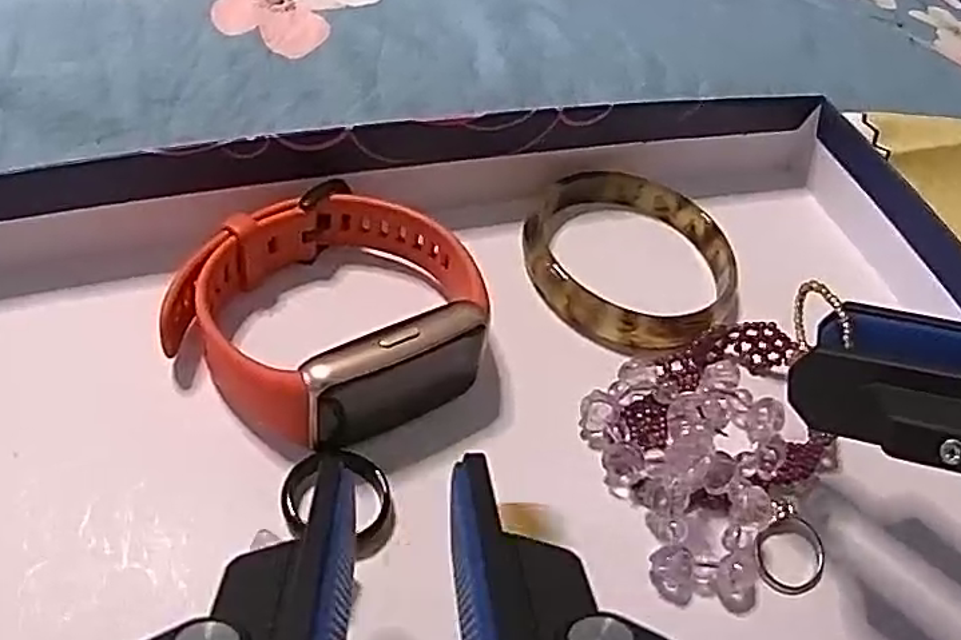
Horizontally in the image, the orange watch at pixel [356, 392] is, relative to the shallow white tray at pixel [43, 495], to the right.
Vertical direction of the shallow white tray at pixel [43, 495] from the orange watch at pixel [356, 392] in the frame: down
